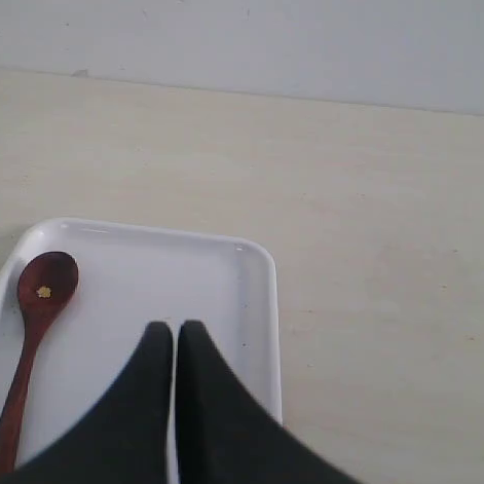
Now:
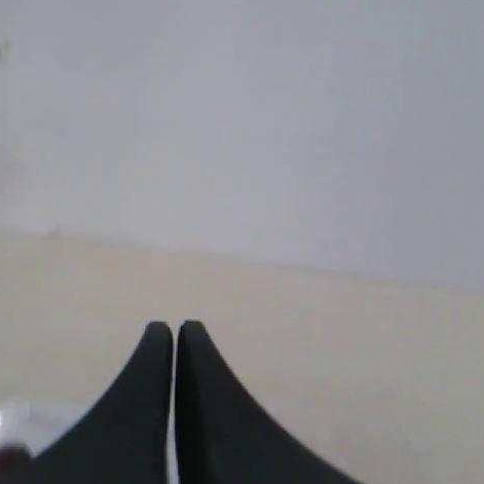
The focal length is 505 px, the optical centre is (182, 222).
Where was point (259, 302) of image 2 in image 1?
[297, 132]
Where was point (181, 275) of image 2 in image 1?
[213, 106]
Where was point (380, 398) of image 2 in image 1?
[422, 222]
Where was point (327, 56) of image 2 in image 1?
out of view
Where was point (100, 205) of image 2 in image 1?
[123, 26]
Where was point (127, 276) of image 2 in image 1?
[157, 108]
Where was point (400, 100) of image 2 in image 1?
out of view
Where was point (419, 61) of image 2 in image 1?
out of view
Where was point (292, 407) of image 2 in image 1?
[329, 231]
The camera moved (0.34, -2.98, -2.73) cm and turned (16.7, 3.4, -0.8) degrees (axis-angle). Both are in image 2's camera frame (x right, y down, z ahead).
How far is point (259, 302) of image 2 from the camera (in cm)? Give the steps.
Match in image 1: (297, 132)
Lens distortion: small
With the camera's turn undone = (297, 132) rotated by (-16.7, -3.4, 0.8) degrees = (265, 282)
Parallax in y = 282 - 302 = -20 px
Pixels from centre = 282 - 222 = 60 px
Depth = (focal length × move down - pixels from centre × move ahead) / parallax = (505 × (-2.98) - 60 × (-2.73)) / (-20) = (-1504.9 - (-163.8)) / (-20) = -1341.1 / (-20) = 67.1 cm
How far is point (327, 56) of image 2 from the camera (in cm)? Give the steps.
Match in image 1: out of view, so can't triangulate
Depth ≈ 62.1 cm
